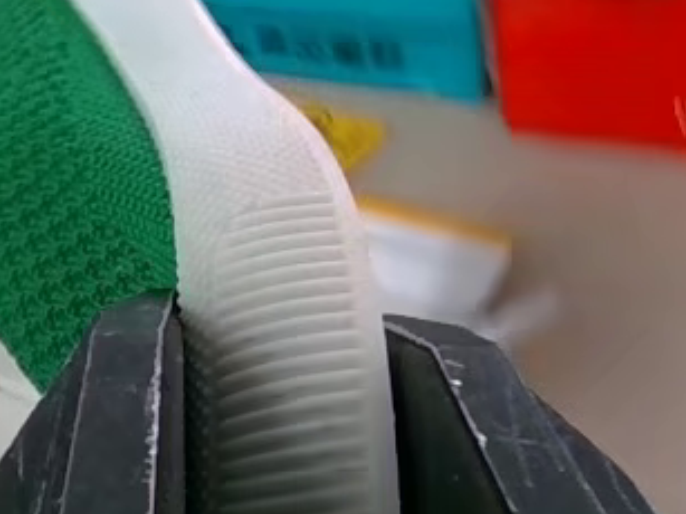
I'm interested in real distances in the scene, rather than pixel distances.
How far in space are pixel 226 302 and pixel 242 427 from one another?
0.56 inches

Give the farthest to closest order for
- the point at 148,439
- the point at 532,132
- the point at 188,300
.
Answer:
the point at 532,132, the point at 188,300, the point at 148,439

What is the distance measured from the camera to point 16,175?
0.12 meters

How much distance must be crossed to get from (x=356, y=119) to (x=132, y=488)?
35.7 centimetres

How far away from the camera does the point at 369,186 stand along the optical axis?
1.231ft

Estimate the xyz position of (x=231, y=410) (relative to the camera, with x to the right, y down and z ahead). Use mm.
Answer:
(-11, 15, 83)

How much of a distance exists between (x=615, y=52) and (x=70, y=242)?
10.41 inches

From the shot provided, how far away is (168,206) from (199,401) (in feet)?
0.11

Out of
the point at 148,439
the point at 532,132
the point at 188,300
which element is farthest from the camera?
the point at 532,132

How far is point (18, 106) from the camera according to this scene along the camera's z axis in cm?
12.5

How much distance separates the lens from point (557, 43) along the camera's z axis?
0.34 metres

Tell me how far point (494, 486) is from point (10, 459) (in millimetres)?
37

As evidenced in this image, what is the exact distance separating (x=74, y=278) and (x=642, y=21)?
0.856 ft

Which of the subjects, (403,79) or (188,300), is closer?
(188,300)

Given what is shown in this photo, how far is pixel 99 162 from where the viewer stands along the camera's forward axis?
117 mm

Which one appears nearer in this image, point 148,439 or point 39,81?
point 148,439

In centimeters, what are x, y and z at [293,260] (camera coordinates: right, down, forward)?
(-0.5, 0.0, 9.0)

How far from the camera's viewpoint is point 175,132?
10.9cm

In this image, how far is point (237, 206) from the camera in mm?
97

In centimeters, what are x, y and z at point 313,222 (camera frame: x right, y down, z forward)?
(-0.3, -0.4, 9.4)

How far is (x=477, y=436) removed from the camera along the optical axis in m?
0.07

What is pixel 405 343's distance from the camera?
87 mm
